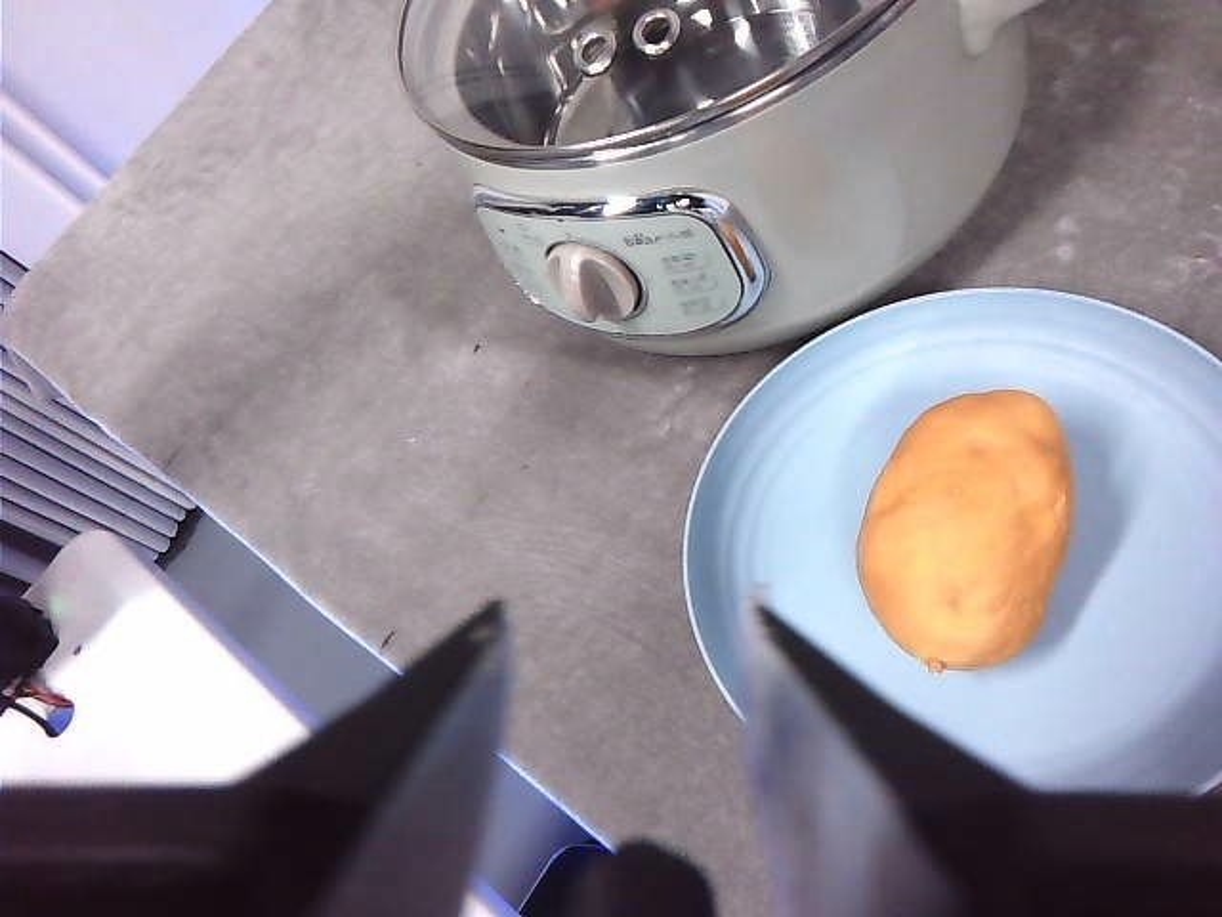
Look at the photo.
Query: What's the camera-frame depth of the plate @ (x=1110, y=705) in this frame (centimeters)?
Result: Roughly 27.1 centimetres.
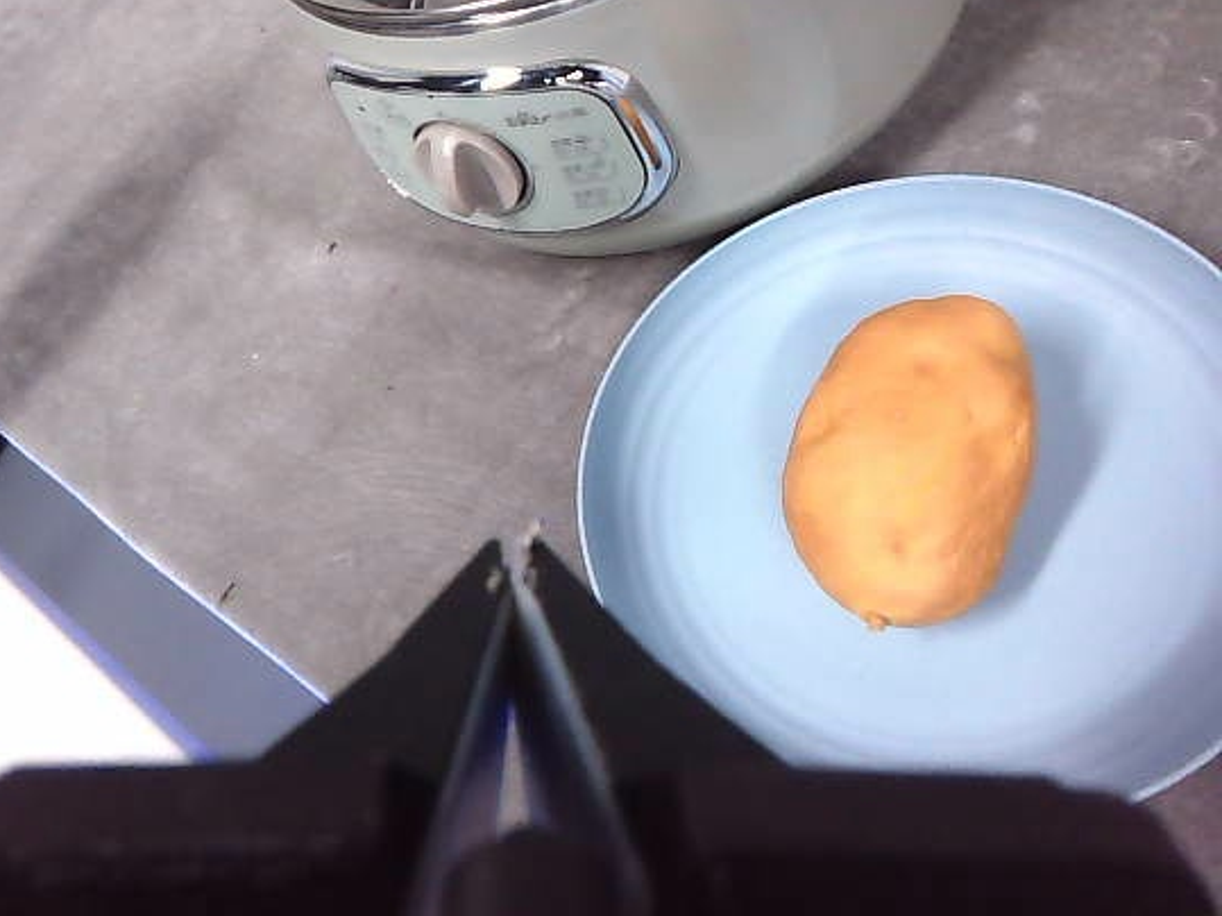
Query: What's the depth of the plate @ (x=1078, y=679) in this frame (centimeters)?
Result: Roughly 27.2 centimetres.
